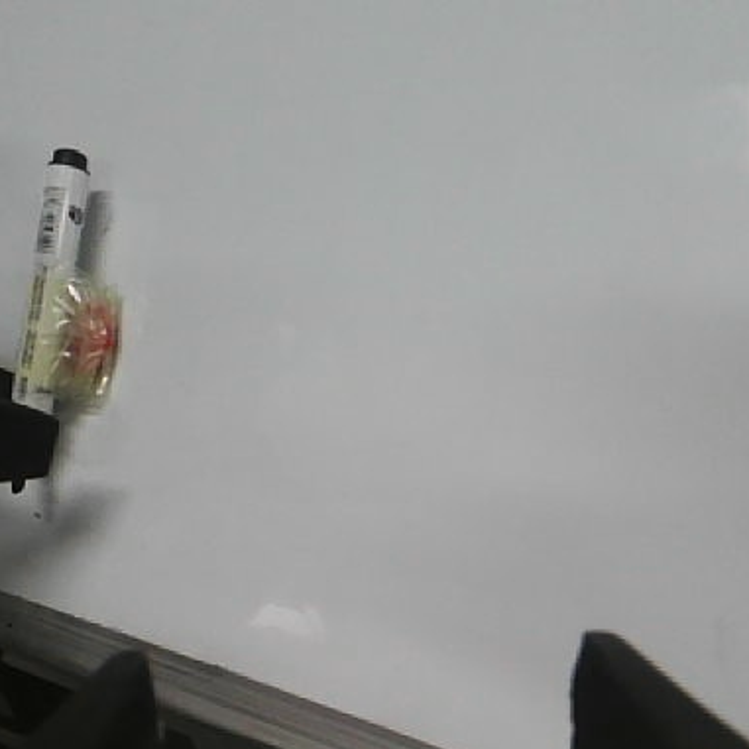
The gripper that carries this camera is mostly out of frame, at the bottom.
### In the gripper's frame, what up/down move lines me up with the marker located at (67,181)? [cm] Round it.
Shift 4 centimeters up.

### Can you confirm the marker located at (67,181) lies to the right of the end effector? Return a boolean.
False

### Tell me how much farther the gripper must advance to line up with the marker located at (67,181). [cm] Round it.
Still 28 centimeters.

